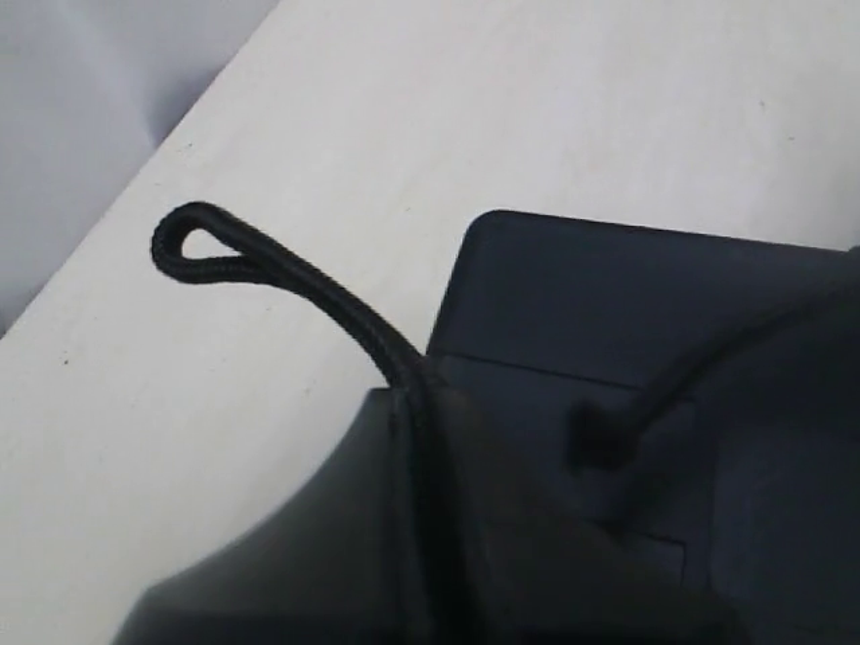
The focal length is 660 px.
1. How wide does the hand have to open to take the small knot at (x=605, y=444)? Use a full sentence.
The small knot at (x=605, y=444) measures 1.7cm across.
